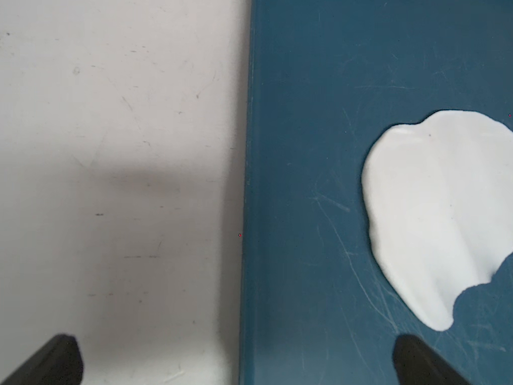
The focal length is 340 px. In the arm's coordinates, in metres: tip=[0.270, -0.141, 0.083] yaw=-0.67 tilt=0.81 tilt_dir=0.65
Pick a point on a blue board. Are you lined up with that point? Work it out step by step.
Blue board: pixel (394, 31)
Spot straight below the gripper: (201, 317)
Error right in the picture ≈ 0.128 m
Error up in the picture ≈ 0.168 m
Picture right, in the arm's axes = (cos(yaw), sin(yaw)) = (cos(-0.67), sin(-0.67)) = (0.784, -0.621)
Picture up, in the arm's axes = (-sin(yaw), cos(yaw)) = (0.621, 0.784)
Move = error right × picture right + error up × picture up = 0.128 × (0.784, -0.621) + 0.168 × (0.621, 0.784) = (0.205, 0.052) m
New position = tip + move = (0.270, -0.141) + (0.205, 0.052) = (0.475, -0.089) m
Length of the move = √(0.205² + 0.052²) = 0.211 m
Lined up (within 0.02 m)? 0.211 ≥ 0.02, so no
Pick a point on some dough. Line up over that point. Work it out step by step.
Dough: pixel (451, 182)
Spot straight below the gripper: (201, 317)
Error right in the picture ≈ 0.149 m
Error up in the picture ≈ 0.068 m
Picture right, in the arm's axes = (cos(yaw), sin(yaw)) = (cos(-0.67), sin(-0.67)) = (0.784, -0.621)
Picture up, in the arm's axes = (-sin(yaw), cos(yaw)) = (0.621, 0.784)
Move = error right × picture right + error up × picture up = 0.149 × (0.784, -0.621) + 0.068 × (0.621, 0.784) = (0.159, -0.039) m
New position = tip + move = (0.270, -0.141) + (0.159, -0.039) = (0.429, -0.180) m
Length of the move = √(0.159² + (-0.039)²) = 0.164 m
Lined up already (within 0.02 m)? 0.164 ≥ 0.02, so no
